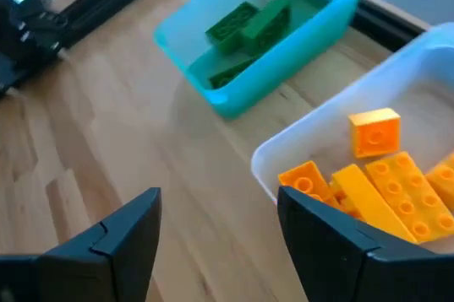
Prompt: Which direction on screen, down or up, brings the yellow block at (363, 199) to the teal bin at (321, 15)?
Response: up

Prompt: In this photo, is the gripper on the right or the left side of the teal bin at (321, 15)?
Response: left

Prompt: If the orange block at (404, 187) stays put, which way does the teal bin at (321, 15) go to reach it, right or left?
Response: right

